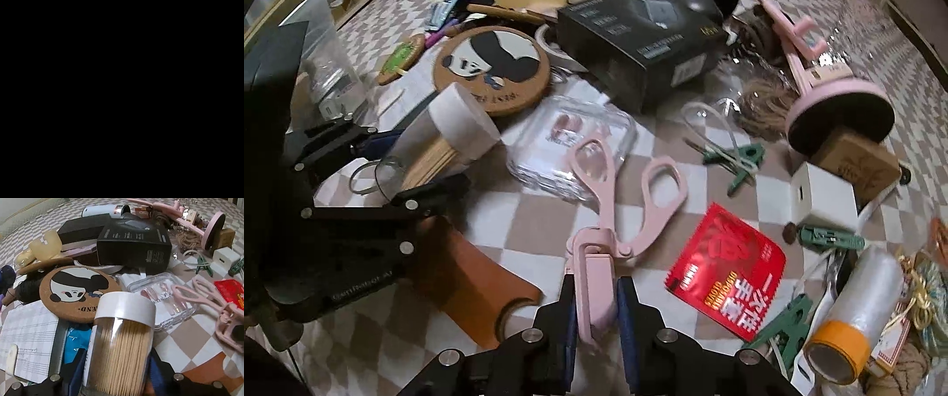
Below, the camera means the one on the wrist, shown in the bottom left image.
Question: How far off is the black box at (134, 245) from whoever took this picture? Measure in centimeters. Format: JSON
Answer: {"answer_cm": 17.1}

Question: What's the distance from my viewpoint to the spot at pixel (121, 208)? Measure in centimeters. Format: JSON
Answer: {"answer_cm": 29.8}

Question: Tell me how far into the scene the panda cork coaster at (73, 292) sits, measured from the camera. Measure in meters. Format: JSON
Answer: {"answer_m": 0.140}

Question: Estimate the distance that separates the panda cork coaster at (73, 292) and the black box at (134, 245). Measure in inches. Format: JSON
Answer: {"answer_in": 3.8}

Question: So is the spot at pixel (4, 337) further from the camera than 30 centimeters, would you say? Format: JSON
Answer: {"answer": false}

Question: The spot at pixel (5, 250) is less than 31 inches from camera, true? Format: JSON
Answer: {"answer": true}

